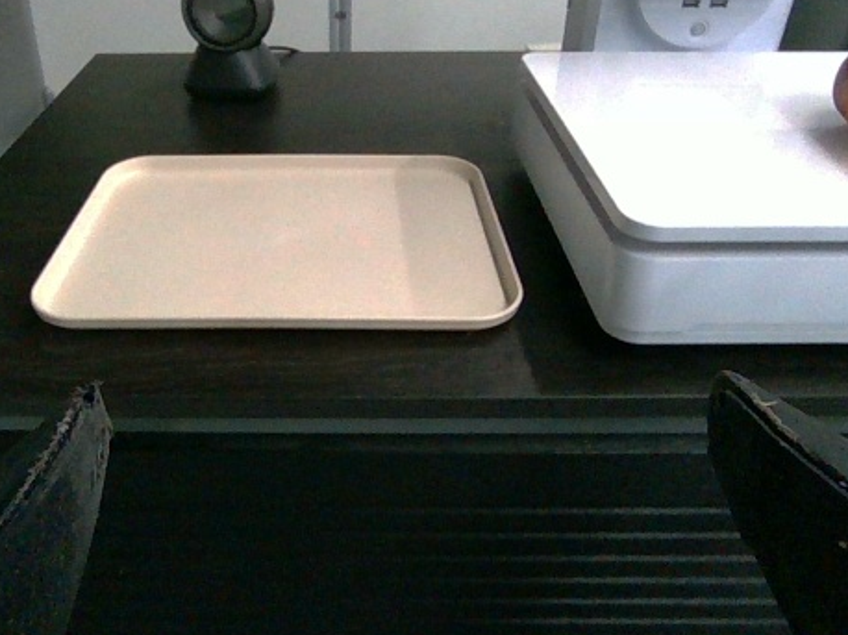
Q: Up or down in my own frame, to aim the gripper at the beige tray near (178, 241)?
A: down
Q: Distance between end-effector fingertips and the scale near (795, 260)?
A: 35.4 cm
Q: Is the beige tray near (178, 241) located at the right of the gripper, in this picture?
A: nope
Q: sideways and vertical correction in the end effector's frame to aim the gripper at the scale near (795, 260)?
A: 22.3 cm right, then 13.3 cm down
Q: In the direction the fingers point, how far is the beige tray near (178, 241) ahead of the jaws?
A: 37.6 cm
